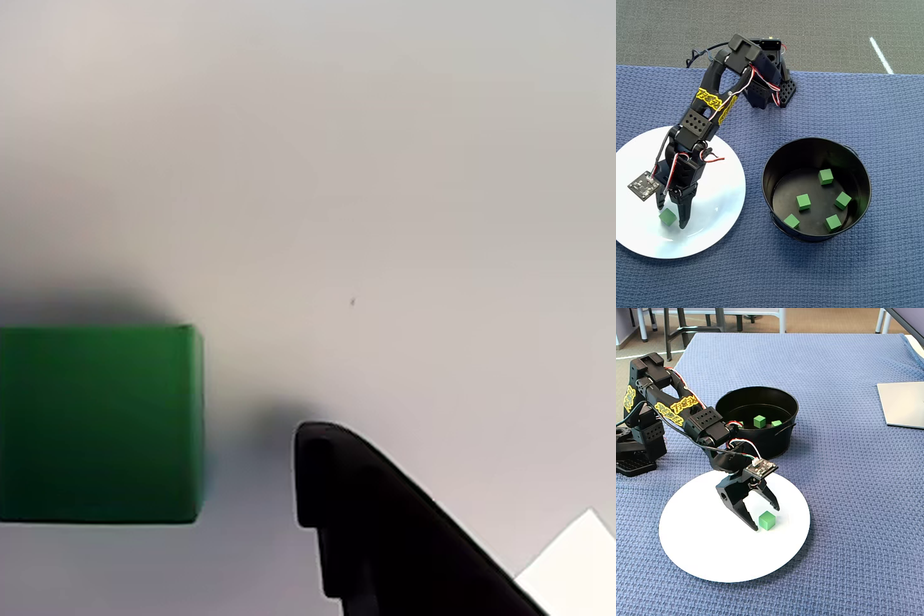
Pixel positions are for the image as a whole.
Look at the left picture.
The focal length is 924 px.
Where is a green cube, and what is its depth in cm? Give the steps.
Location: (97, 423)
Opposite edges: (99, 326), (99, 525)
Size in the image = 525 - 326 = 199 px
Real size: about 2.0 cm
Depth = focal length * real size / size in the image = 924 * 2.0 / 199 = 9.3 cm
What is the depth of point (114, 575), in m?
0.105
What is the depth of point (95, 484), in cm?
8.8
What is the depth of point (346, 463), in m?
0.091
